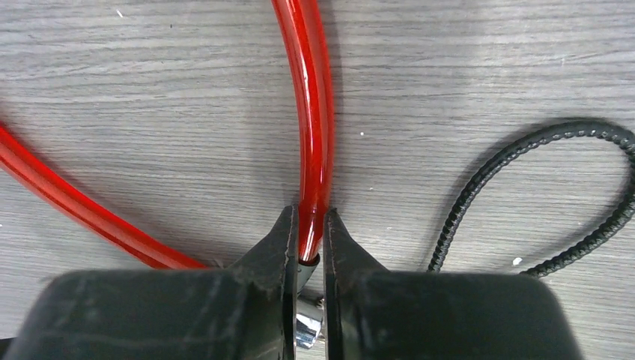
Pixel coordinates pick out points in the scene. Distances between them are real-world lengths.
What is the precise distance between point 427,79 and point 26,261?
268 mm

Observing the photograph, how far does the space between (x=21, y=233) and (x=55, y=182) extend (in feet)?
0.237

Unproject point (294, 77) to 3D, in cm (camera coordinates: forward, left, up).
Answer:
(10.9, 0.8, 3.5)

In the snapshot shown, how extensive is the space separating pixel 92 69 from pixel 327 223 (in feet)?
0.366

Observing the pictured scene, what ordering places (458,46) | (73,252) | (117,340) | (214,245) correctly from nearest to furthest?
(117,340)
(458,46)
(214,245)
(73,252)

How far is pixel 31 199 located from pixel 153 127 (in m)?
0.101

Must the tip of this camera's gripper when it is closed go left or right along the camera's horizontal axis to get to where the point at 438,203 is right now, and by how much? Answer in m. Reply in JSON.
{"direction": "right", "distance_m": 0.054}

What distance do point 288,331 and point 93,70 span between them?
12.5cm

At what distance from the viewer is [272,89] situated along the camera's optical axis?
0.121 m

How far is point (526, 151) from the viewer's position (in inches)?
4.49

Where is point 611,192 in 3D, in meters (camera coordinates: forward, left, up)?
(0.123, -0.112, -0.004)

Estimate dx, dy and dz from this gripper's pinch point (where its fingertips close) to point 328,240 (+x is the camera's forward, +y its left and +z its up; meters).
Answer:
(-0.036, -0.006, -0.004)

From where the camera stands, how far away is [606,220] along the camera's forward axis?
128mm

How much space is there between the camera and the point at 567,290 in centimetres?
15.5

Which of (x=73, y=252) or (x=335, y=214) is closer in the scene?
(x=335, y=214)

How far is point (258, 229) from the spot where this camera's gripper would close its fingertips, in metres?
0.032

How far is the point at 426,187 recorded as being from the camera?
135 millimetres

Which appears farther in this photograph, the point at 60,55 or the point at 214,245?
the point at 214,245

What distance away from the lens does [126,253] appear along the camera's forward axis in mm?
191

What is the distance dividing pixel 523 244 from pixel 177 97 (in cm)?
16.0

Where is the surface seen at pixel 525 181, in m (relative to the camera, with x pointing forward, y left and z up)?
(0.126, -0.081, 0.000)

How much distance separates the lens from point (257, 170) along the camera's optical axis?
0.469 ft

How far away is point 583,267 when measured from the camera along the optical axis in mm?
145

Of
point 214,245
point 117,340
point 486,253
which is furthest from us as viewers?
point 214,245

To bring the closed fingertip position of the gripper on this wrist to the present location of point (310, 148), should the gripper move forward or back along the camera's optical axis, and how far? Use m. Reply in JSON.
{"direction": "back", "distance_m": 0.029}

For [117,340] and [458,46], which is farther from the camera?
[458,46]

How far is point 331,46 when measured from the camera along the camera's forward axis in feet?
0.360
